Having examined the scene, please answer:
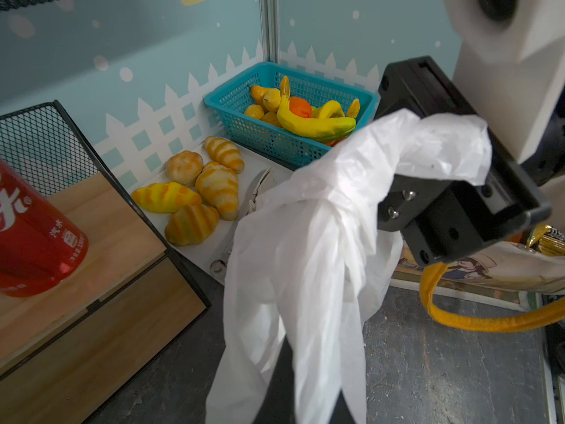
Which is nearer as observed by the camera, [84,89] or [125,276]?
[125,276]

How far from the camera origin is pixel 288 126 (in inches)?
17.82

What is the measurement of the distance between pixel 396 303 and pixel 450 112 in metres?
0.339

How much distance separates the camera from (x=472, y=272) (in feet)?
0.944

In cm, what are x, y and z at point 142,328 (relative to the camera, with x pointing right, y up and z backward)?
(-19.3, -15.1, -35.5)

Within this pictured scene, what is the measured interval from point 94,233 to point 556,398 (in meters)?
0.606

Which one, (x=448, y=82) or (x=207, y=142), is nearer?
(x=448, y=82)

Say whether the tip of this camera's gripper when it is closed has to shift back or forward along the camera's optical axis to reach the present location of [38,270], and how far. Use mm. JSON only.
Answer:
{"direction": "forward", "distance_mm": 115}

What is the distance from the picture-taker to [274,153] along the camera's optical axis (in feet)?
1.854

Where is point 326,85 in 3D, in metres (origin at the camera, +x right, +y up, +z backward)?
(0.120, 0.314, -0.610)

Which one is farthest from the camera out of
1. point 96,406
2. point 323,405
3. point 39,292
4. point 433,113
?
point 96,406

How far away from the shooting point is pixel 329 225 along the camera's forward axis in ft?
0.249

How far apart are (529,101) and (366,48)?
0.583 metres

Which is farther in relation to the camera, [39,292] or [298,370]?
[39,292]

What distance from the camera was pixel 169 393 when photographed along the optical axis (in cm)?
32.2

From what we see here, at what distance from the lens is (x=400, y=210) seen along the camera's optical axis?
4.94 inches

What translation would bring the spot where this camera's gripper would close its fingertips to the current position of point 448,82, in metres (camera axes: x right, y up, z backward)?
(0.079, 0.112, -0.020)

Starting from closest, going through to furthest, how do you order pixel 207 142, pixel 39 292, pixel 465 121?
pixel 465 121
pixel 39 292
pixel 207 142

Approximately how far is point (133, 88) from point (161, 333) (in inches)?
15.03

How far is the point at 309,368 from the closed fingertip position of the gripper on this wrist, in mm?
33

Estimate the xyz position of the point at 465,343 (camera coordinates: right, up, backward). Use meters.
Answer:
(0.275, -0.184, -0.336)

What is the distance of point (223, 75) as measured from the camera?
1.927ft

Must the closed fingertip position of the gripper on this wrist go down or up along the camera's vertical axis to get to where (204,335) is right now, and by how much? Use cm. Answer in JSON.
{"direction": "down", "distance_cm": 11.8}

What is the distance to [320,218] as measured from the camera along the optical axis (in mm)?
77

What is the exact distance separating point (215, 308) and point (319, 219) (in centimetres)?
35.1

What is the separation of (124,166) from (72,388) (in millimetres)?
326

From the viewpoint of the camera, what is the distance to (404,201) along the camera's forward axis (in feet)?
0.386
